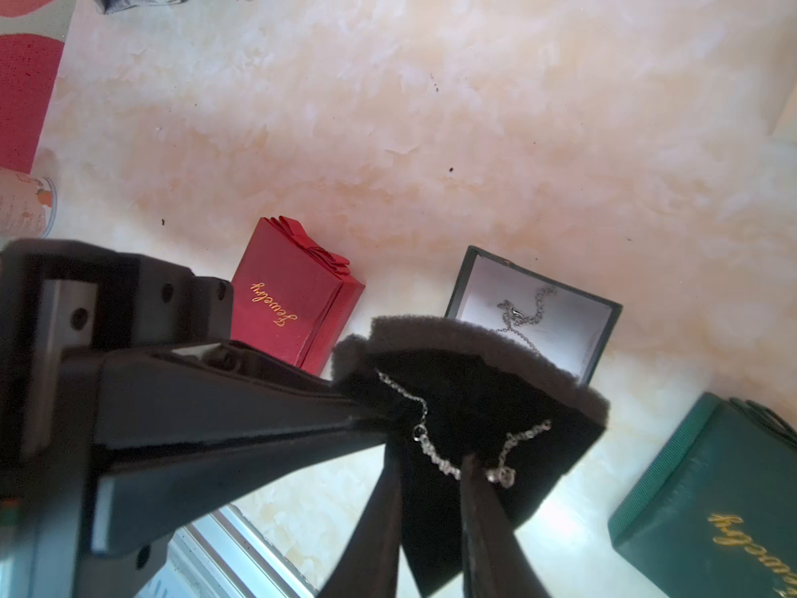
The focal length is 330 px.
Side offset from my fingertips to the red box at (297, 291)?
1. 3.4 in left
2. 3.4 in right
1

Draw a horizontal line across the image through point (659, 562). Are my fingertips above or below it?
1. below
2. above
2

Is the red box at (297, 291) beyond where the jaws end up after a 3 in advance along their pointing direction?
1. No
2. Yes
2

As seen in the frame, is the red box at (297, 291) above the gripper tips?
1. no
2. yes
2

